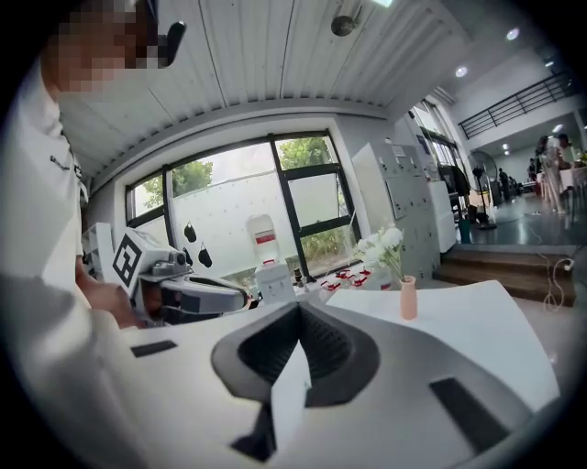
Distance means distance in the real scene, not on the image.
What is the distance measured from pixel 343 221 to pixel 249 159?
1663 mm

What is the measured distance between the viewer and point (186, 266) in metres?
0.18

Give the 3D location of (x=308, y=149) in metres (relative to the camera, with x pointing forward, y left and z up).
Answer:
(1.967, -0.164, 1.306)

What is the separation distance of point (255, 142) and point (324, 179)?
1.19 meters

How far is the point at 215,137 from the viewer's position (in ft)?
4.96

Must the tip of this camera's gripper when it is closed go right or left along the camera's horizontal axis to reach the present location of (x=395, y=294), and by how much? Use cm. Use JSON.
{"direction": "right", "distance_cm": 41.1}

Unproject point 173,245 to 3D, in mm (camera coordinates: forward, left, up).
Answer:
(1519, 1709, -165)

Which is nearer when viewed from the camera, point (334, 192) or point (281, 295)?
point (281, 295)

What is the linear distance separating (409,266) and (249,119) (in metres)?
2.72

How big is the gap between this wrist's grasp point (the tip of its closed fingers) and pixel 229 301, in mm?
88

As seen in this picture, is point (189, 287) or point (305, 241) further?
point (305, 241)

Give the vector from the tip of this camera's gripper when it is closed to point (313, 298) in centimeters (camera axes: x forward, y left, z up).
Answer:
(141.9, -18.4, -71.2)

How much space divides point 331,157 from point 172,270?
2.37 meters

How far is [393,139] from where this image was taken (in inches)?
75.66

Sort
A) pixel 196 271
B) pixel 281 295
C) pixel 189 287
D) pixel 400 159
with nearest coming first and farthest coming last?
pixel 189 287 → pixel 281 295 → pixel 400 159 → pixel 196 271

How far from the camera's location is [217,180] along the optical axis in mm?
1738

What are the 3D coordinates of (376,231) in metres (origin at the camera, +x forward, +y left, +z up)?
(1.598, -0.982, 0.022)

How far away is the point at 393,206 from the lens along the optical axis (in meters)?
1.28

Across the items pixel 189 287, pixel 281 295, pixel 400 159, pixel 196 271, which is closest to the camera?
pixel 189 287

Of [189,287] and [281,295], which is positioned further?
[281,295]

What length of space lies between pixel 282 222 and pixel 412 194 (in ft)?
5.55

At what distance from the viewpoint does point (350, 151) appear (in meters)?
1.72

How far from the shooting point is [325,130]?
1988 mm

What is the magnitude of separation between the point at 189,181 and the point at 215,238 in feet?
3.16

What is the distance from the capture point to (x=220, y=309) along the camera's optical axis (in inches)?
5.48

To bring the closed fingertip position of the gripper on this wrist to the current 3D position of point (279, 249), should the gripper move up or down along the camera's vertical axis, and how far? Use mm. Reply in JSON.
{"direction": "down", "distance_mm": 111}

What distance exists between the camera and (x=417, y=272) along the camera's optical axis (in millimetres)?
1329
